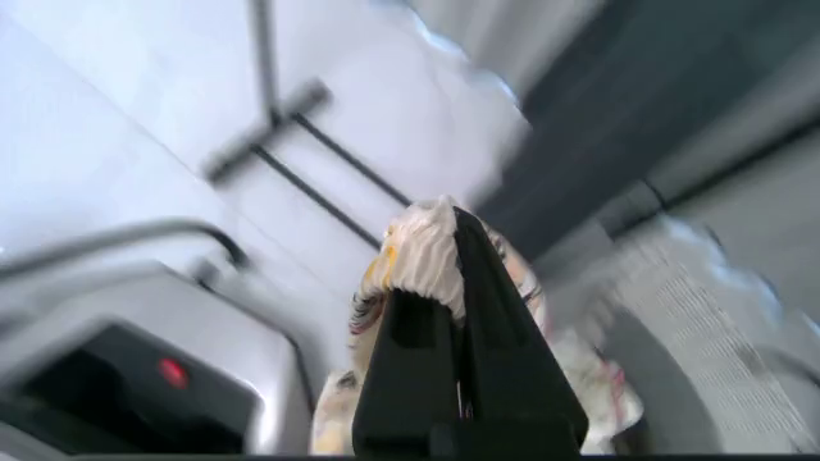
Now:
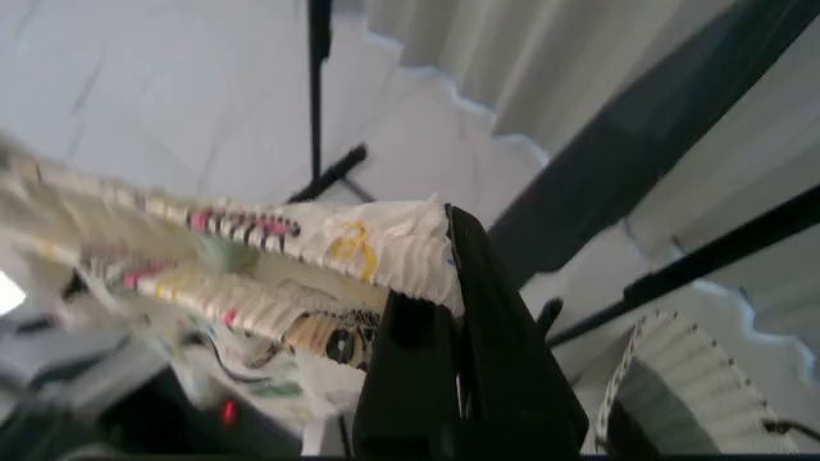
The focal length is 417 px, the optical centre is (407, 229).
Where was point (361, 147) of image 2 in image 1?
[321, 88]
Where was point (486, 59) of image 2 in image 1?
out of view
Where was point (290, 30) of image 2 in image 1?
out of view
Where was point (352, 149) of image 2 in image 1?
[310, 86]
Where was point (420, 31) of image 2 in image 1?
out of view
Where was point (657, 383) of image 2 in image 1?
[641, 330]
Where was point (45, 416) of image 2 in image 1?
out of view
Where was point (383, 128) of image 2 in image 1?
[349, 69]
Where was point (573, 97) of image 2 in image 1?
[554, 34]
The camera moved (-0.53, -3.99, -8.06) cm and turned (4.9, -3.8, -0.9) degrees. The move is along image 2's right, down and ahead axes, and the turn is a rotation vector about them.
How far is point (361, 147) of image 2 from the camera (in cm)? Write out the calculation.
Match in image 1: (321, 88)
Lens distortion: small
Corrected for the turn = (321, 88) rotated by (-4.9, 3.8, 0.9) degrees = (353, 127)
Shift in y = 127 - 147 = -20 px
Pixels from centre = 127 - 229 = -102 px
Depth = (focal length · move down - pixels from centre · move ahead) / shift = (417 · (-3.99) - (-102) · (-8.06)) / (-20) = (-1663.83 - 822.12) / (-20) = -2485.95 / (-20) = 124.3 cm
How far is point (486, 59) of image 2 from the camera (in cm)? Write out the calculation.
Match in image 1: out of view, so can't triangulate
Estimated depth ≈ 131.7 cm
